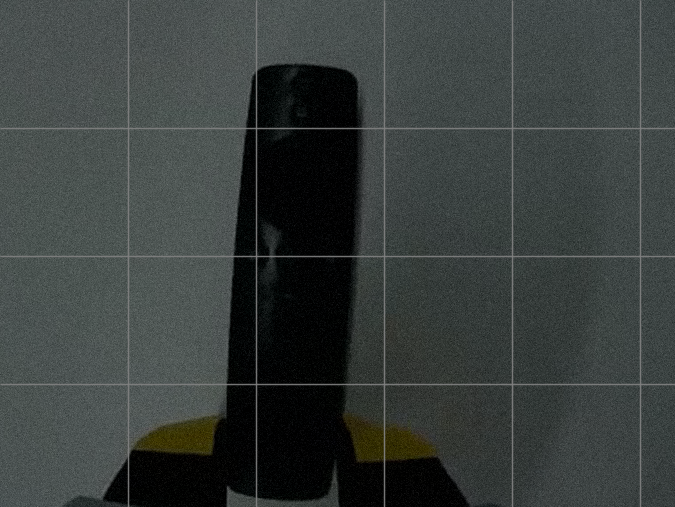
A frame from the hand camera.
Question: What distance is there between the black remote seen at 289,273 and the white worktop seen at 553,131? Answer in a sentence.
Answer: Measured point to point, the black remote seen at 289,273 and the white worktop seen at 553,131 are 130 mm apart.

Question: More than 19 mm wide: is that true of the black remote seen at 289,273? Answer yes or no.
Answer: Yes

